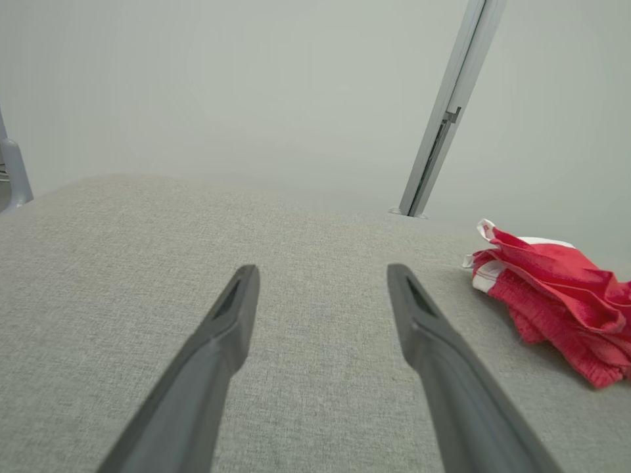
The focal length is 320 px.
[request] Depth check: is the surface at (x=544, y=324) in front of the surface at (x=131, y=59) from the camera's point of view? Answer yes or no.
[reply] yes
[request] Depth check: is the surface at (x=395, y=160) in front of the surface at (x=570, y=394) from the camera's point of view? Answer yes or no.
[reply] no
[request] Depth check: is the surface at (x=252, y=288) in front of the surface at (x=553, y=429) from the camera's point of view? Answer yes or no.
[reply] yes
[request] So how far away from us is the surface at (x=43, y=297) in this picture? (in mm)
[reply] In camera coordinates, the surface at (x=43, y=297) has a depth of 231 mm.
